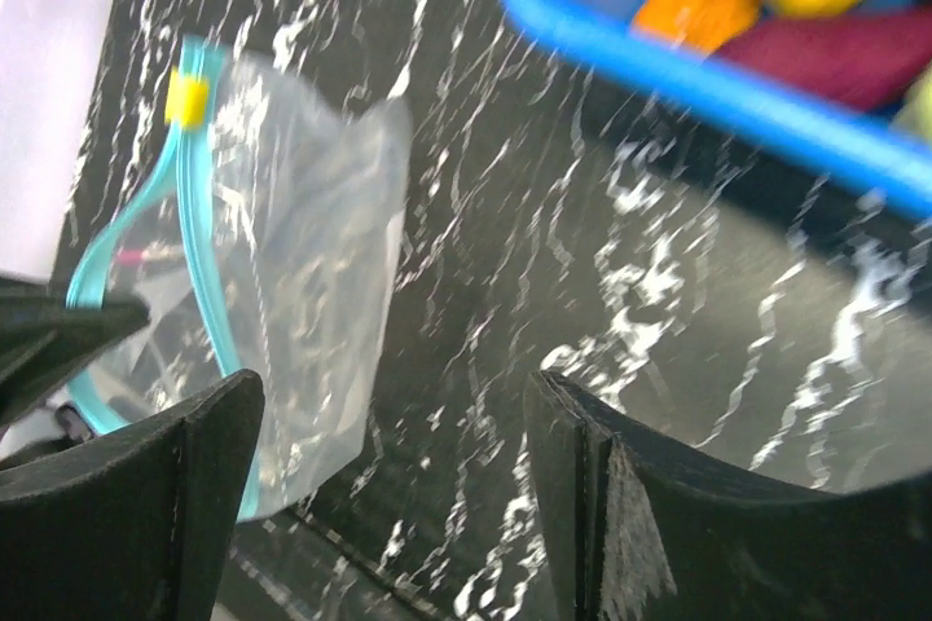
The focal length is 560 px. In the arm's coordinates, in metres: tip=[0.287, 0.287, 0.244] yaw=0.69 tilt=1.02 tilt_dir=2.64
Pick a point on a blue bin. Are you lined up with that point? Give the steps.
Blue bin: pixel (839, 142)
Spot straight below the gripper: (595, 353)
Gap right in the image ≈ 0.111 m
Gap up in the image ≈ 0.075 m
Image right, in the arm's axes = (cos(yaw), sin(yaw)) = (cos(0.69), sin(0.69)) = (0.771, 0.637)
Image up, in the arm's axes = (-sin(yaw), cos(yaw)) = (-0.637, 0.771)
Move = gap right × image right + gap up × image up = 0.111 × (0.771, 0.637) + 0.075 × (-0.637, 0.771) = (0.038, 0.129) m
New position = tip + move = (0.287, 0.287) + (0.038, 0.129) = (0.325, 0.416) m
Distance to move = √(0.038² + 0.129²) = 0.134 m
Lined up (within 0.02 m)? 0.134 ≥ 0.02, so no
